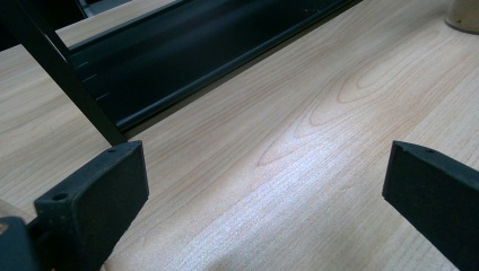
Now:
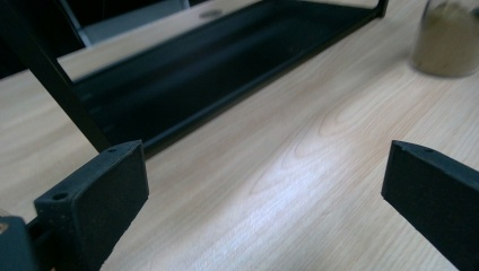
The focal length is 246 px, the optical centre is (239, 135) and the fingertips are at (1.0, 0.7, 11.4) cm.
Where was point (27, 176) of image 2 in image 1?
[19, 146]
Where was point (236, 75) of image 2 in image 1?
[245, 38]
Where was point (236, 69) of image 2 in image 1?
[245, 32]
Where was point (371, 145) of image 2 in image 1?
[399, 111]
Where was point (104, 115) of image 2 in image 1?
[100, 83]
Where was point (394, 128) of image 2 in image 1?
[429, 92]
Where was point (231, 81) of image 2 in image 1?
[238, 45]
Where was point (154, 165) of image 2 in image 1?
[151, 134]
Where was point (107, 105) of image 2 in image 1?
[104, 73]
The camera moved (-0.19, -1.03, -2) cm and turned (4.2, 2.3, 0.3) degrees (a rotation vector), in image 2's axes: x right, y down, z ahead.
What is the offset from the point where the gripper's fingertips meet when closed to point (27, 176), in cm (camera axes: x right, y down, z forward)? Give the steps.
Match in image 1: (19, 146)
Lens distortion: small
Corrected for the turn = (19, 146) rotated by (-4.2, -2.3, -0.3) degrees = (-1, 166)
Disparity in x = -1 - 27 = -28 px
Pixels from centre = -1 - 239 = -240 px
Depth = (focal length * move right - pixels from centre * move ahead) / disparity = (246 * (-0.19) - (-240) * (-2)) / (-28) = (-46.74 - 480) / (-28) = -526.74 / (-28) = 18.8 cm
Right of the camera ~ -16.4 cm
Down from the camera ~ 3.2 cm
From the fingertips = (right, down, depth) - fingertips = (-16.4, 3.2, 18.8) - (1.0, 0.7, 11.4) = (-17.4, 2.5, 7.4) cm
If I closed now, would that point be between the fingertips? no
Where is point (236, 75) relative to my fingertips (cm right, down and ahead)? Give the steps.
Match in image 1: (245, 38)
Lens distortion: small
Corrected for the turn = (245, 38) rotated by (-4.2, -2.3, -0.3) degrees = (235, 58)
Disparity in y = 58 - 75 = -17 px
Pixels from centre = 58 - 135 = -77 px
Depth = (focal length * move down - pixels from centre * move ahead) / disparity = (246 * (-1.03) - (-77) * (-2)) / (-17) = (-253.38 - 154) / (-17) = -407.38 / (-17) = 24.0 cm
Right of the camera = (x - centre x) * depth / focal length = (236 - 239) * 24.0 / 246 = -0.3 cm
Down from the camera = (y - centre y) * depth / focal length = (75 - 135) * 24.0 / 246 = -5.9 cm
From the fingertips = (right, down, depth) - fingertips = (-0.3, -5.9, 24.0) - (1.0, 0.7, 11.4) = (-1.3, -6.6, 12.6) cm
If I closed now, would that point be between the fingertips? no
